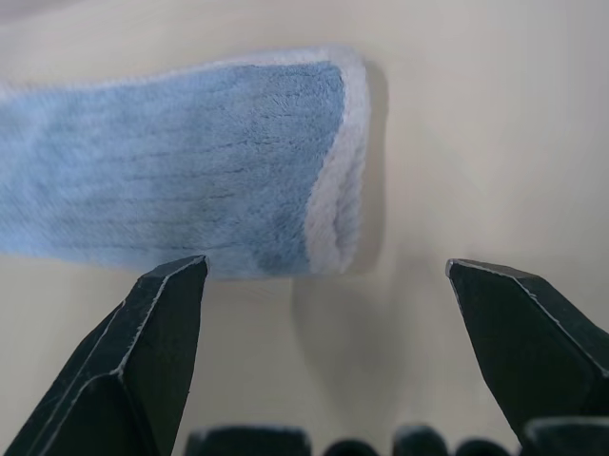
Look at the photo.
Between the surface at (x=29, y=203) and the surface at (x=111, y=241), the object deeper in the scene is the surface at (x=29, y=203).
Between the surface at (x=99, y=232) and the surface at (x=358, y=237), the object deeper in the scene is the surface at (x=99, y=232).
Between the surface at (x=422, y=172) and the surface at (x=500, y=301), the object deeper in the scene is the surface at (x=422, y=172).
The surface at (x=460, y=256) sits 5 inches from the camera.
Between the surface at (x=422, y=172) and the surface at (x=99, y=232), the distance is 5 inches.
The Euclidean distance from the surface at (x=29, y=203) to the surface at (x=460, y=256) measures 7 inches.
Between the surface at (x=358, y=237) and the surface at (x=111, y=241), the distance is 4 inches.
